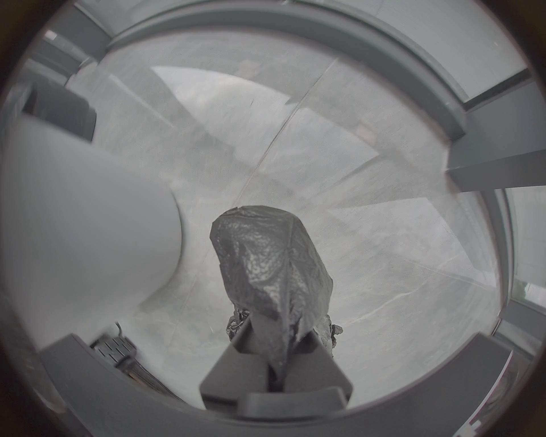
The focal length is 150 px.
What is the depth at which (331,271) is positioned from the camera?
21.0 cm

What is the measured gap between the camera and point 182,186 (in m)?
0.23
